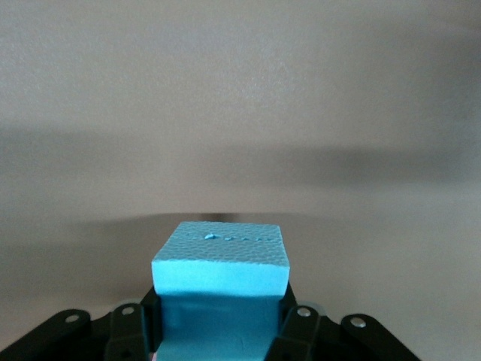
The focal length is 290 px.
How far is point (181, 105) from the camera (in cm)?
19.0
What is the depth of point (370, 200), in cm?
24.5
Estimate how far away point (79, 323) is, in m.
0.10
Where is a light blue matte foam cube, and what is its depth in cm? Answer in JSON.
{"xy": [221, 274], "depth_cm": 12.4}
